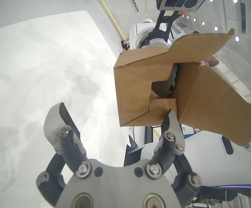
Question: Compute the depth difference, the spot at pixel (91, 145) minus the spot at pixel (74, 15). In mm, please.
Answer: about -69 mm

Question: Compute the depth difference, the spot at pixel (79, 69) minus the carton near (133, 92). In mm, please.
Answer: about 252 mm

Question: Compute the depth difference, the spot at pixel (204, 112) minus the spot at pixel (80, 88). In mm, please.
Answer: about -245 mm

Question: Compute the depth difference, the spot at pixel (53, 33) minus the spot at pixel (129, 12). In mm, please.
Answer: about -1827 mm

